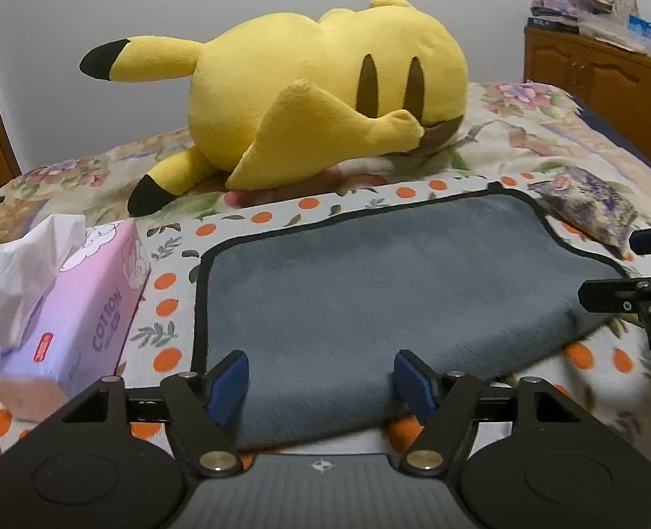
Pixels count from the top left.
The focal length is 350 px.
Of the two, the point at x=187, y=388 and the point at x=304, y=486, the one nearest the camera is the point at x=304, y=486.
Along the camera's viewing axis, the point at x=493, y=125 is 56 centimetres out.
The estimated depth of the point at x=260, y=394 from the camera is 16 centimetres.
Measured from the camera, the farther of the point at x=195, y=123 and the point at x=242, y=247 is the point at x=195, y=123.
